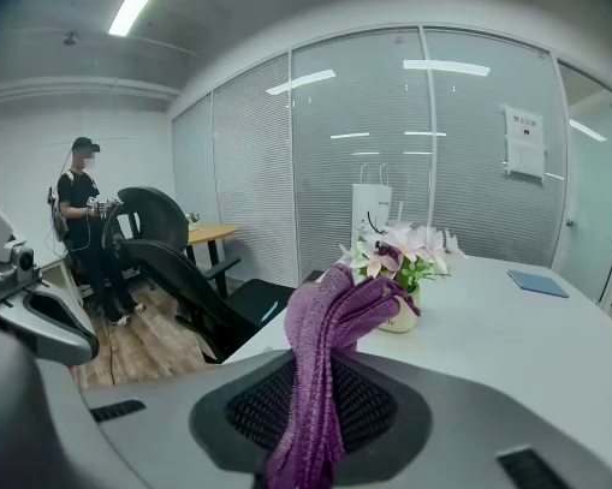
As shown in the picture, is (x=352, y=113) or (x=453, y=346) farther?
(x=352, y=113)

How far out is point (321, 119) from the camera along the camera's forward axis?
4.539 ft

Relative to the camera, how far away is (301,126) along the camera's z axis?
58.23 inches

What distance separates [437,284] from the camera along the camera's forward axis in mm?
458

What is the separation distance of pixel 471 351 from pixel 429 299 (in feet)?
0.587

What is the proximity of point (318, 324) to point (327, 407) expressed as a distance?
4.7 cm

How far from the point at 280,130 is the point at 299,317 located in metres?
1.856

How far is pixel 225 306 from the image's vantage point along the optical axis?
1.388ft

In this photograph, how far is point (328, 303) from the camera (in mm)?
103

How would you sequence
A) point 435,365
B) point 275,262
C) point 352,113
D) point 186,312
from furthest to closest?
point 275,262, point 352,113, point 186,312, point 435,365

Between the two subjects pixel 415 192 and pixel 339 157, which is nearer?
pixel 415 192

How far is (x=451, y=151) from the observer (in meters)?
1.002

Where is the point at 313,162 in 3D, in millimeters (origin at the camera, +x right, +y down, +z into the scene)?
(58, -704, 1509)

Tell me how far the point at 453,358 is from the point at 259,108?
2227 millimetres

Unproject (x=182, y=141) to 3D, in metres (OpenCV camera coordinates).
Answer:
(-1.856, -1.588, 2.294)

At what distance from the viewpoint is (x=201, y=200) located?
229.1 centimetres

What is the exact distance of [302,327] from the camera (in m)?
0.098

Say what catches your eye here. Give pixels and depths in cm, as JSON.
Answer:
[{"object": "purple knitted cloth", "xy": [324, 358], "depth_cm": 8.8}]
